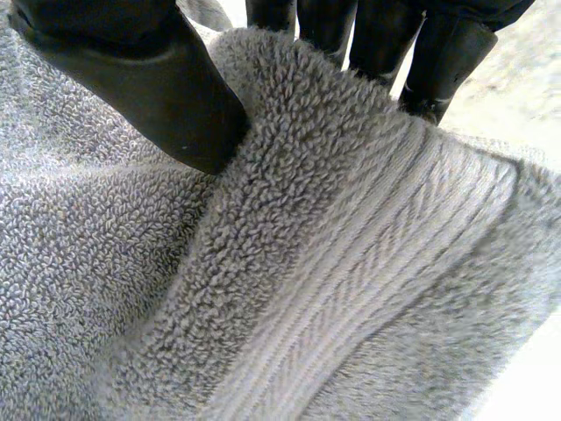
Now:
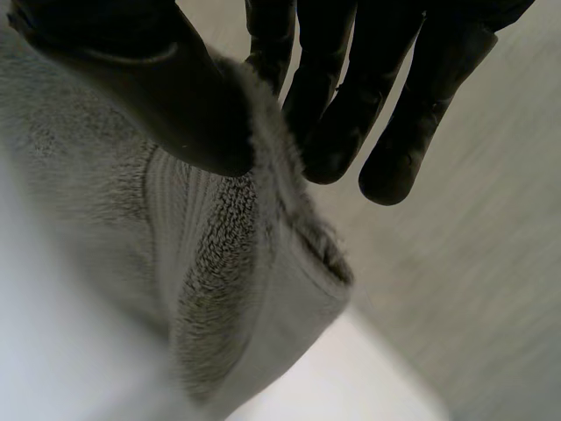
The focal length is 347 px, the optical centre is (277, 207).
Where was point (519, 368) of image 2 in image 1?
out of view
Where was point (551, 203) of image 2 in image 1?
out of view
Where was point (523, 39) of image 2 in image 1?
out of view
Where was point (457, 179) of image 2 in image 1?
out of view
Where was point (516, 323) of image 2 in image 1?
out of view
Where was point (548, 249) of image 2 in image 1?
out of view
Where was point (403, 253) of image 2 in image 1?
out of view
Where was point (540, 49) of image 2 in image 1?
out of view
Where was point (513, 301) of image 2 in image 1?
out of view
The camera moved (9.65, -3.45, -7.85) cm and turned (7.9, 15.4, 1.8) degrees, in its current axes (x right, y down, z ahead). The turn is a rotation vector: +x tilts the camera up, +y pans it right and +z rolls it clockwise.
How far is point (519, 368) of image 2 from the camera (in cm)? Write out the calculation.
Same point in image 1: out of view, so can't triangulate
Depth by eye ~ 57.5 cm
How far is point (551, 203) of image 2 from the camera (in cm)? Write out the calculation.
Same point in image 1: out of view, so can't triangulate
Depth by eye ~ 53.3 cm
